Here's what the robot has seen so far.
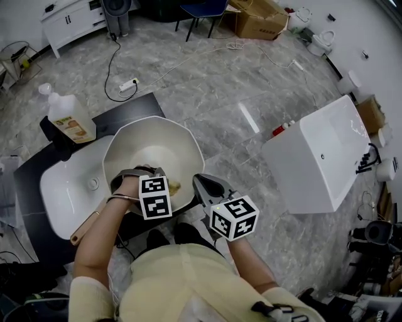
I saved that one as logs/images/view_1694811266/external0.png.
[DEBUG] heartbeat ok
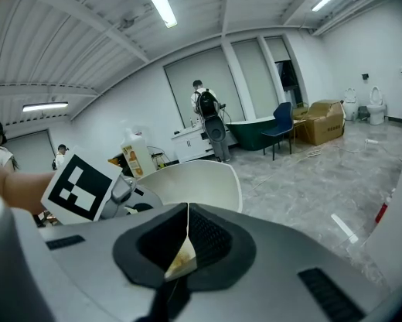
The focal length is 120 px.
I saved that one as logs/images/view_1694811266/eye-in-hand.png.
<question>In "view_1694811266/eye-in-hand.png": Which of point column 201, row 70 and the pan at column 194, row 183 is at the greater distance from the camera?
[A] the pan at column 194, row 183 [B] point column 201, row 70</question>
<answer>B</answer>
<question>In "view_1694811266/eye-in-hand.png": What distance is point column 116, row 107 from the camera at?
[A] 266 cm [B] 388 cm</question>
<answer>A</answer>
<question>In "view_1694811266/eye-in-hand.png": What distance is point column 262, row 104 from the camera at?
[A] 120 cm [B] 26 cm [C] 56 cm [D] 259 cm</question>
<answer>D</answer>
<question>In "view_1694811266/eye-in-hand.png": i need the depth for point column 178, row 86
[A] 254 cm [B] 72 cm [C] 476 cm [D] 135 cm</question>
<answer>A</answer>
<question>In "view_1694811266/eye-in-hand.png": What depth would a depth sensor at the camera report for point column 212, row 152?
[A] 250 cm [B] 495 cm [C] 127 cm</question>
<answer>A</answer>
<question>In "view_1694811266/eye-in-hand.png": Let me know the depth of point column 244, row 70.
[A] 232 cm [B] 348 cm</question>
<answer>A</answer>
